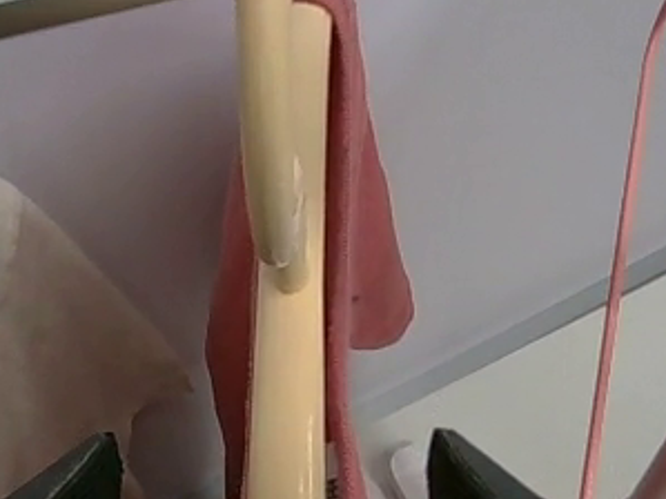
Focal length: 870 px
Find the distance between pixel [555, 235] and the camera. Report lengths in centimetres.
69.6 cm.
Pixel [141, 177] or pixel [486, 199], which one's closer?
Pixel [141, 177].
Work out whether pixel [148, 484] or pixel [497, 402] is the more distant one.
Pixel [497, 402].
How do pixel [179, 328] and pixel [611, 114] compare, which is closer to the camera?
Pixel [179, 328].
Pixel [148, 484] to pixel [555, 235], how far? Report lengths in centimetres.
36.5 cm.
